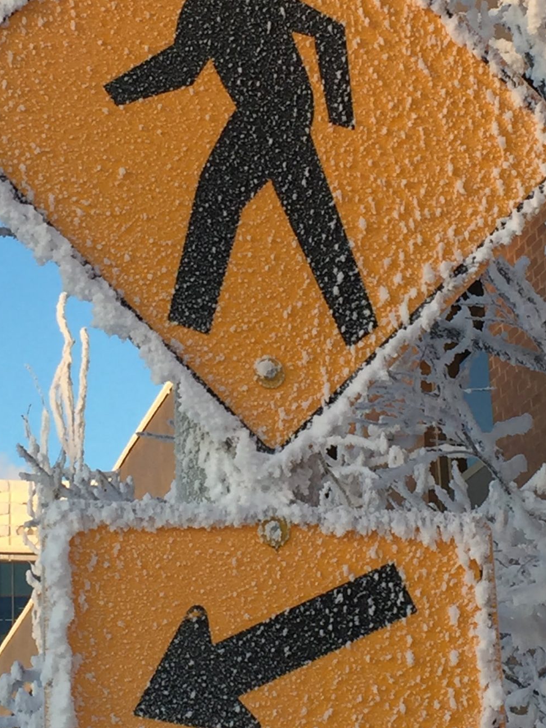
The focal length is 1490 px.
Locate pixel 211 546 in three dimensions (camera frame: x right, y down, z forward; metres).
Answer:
(-0.08, 0.22, 1.83)

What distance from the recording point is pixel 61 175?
1.92m

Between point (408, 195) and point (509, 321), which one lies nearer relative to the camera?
point (408, 195)

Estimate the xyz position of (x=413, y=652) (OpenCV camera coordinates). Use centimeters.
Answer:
(17, 35, 185)

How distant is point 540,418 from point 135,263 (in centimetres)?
999

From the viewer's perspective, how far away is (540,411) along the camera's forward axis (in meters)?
11.7

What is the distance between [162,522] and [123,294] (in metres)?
0.31

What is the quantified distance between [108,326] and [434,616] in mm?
545

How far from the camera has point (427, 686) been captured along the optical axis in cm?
185

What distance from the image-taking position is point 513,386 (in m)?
12.3

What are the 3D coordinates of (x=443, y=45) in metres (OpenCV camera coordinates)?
(0.23, -0.43, 2.00)

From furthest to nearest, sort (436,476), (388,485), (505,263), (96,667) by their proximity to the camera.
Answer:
(436,476), (388,485), (505,263), (96,667)

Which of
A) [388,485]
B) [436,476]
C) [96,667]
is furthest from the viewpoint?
[436,476]

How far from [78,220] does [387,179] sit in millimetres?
408

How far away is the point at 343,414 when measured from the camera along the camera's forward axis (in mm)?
1906

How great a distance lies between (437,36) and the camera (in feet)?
6.57

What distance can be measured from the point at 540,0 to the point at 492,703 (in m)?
3.67

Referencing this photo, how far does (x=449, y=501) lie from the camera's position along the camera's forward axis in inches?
295

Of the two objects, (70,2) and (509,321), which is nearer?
(70,2)

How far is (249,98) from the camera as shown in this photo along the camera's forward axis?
6.44ft

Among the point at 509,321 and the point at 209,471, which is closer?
the point at 209,471

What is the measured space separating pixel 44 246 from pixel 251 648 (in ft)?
1.86

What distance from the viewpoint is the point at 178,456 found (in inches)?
87.3
